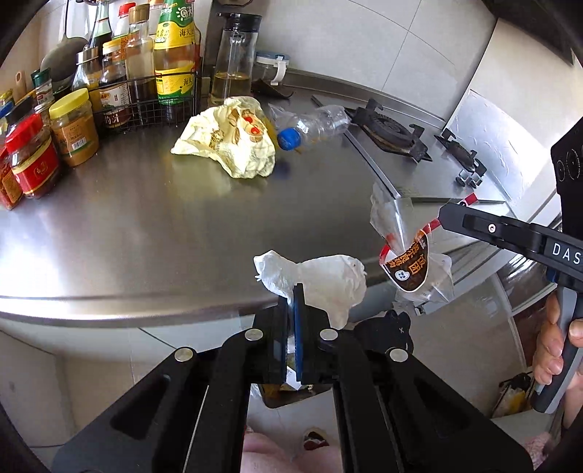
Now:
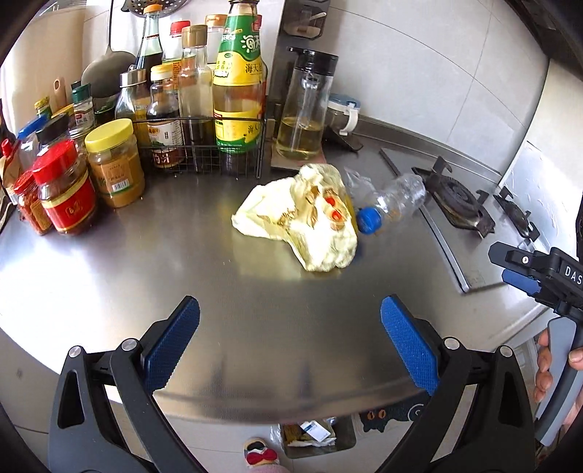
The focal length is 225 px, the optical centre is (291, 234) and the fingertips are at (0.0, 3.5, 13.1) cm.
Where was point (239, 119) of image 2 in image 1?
[175, 74]
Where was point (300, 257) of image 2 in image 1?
[227, 169]
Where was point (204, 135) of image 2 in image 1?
[147, 95]
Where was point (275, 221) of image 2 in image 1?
[206, 144]
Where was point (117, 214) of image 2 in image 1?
[76, 172]
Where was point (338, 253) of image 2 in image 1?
[259, 161]
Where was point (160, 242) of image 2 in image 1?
[113, 183]
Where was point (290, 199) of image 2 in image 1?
[214, 121]
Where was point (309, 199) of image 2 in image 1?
[231, 122]
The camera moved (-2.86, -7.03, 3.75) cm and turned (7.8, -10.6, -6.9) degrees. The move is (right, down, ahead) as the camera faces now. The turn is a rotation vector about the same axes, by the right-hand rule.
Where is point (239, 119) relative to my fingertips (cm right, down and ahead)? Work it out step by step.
Match in image 1: (175, 74)
Lens distortion: too large to triangulate
Depth by eye ~ 25.3 cm
Right of the camera ~ -6.7 cm
Down from the camera ~ -14.6 cm
From the fingertips = (right, down, depth) - fingertips = (-6.7, -14.6, 25.3) - (0.0, 3.5, 13.1) = (-6.7, -18.1, 12.2) cm
Would closing now pinch that exact spot? no
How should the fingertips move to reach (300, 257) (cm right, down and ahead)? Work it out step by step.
Match in image 1: (227, 169)
Lens distortion: too large to triangulate
Depth by eye ~ 22.9 cm
Right of the camera = (x - centre x) * depth / focal length = (300 - 291) * 22.9 / 225 = 0.9 cm
Down from the camera = (y - centre y) * depth / focal length = (257 - 234) * 22.9 / 225 = 2.3 cm
From the fingertips = (right, down, depth) - fingertips = (0.9, 2.3, 22.9) - (0.0, 3.5, 13.1) = (0.9, -1.2, 9.8) cm
Would closing now pinch that exact spot? no
